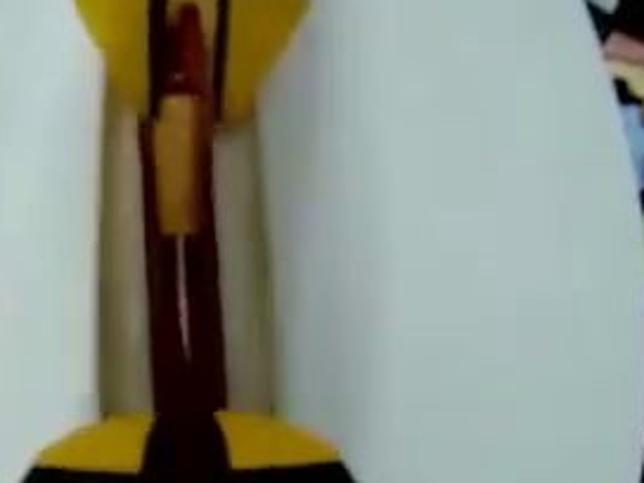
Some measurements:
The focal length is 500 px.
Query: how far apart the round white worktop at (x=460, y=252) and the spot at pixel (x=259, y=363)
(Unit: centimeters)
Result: 8 centimetres.
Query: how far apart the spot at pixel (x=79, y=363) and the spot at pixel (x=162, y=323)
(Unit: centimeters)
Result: 3 centimetres.
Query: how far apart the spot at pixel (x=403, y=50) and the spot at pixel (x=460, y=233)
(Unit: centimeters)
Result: 8 centimetres.
